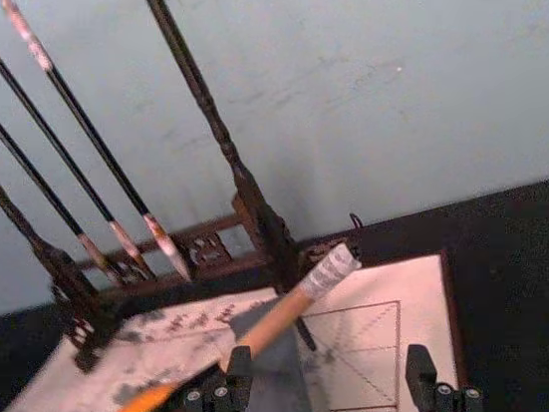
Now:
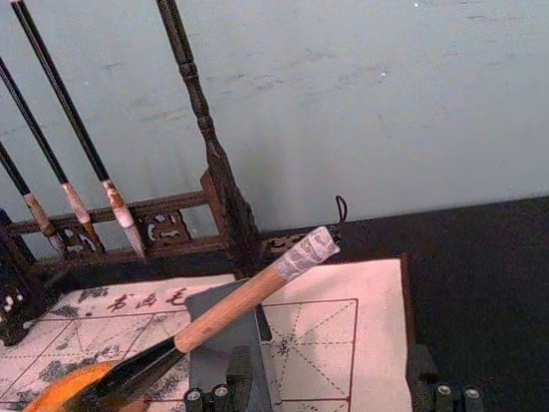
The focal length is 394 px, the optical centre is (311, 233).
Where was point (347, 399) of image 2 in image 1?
[394, 406]
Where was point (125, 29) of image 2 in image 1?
[147, 68]
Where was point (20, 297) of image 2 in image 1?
[88, 327]
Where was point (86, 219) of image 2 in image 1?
[134, 252]
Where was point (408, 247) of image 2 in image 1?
[447, 242]
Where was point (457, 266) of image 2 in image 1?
[500, 256]
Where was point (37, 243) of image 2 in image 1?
[96, 277]
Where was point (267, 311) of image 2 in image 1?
[310, 321]
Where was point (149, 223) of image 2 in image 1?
[191, 249]
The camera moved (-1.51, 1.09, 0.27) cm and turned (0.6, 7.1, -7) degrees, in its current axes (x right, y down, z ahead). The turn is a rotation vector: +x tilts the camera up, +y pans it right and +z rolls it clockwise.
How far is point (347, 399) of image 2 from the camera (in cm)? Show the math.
Match in image 1: (394, 406)
Lens distortion: small
With the camera's turn undone = (394, 406) rotated by (-0.6, -7.1, 7) degrees = (323, 414)
Parallax in x = 323 - 347 = -24 px
Pixels from centre = 323 - 311 = 12 px
Depth = (focal length * move right - pixels from centre * move ahead) / parallax = (394 * (-1.51) - 12 * 0.27) / (-24) = (-594.94 - 3.24) / (-24) = -598.18 / (-24) = 24.9 cm
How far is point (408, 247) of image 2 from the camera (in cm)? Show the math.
Match in image 1: (447, 242)
Lens distortion: small
With the camera's turn undone = (447, 242) rotated by (-0.6, -7.1, 7) degrees = (392, 259)
Parallax in x = 392 - 408 = -16 px
Pixels from centre = 392 - 311 = 81 px
Depth = (focal length * move right - pixels from centre * move ahead) / parallax = (394 * (-1.51) - 81 * 0.27) / (-16) = (-594.94 - 21.87) / (-16) = -616.81 / (-16) = 38.6 cm
